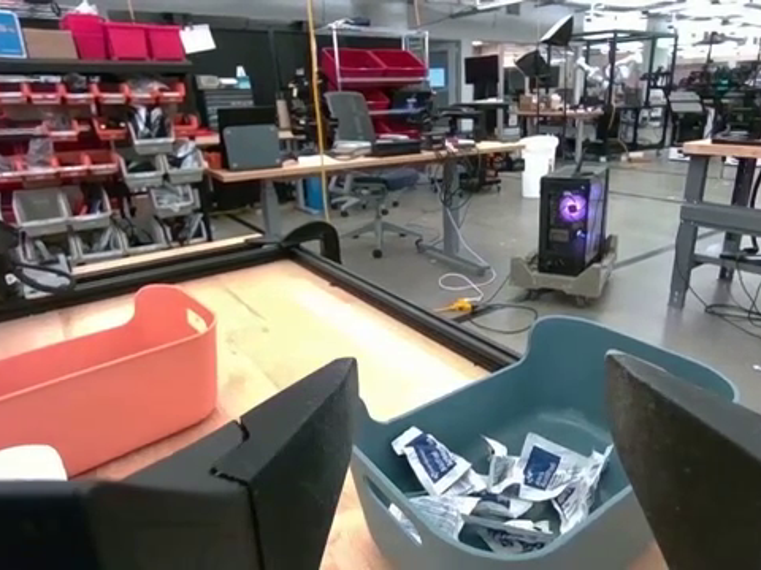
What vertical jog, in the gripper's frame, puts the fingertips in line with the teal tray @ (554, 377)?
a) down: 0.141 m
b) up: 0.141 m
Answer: a)
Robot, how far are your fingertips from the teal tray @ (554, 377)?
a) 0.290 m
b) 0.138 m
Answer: a)
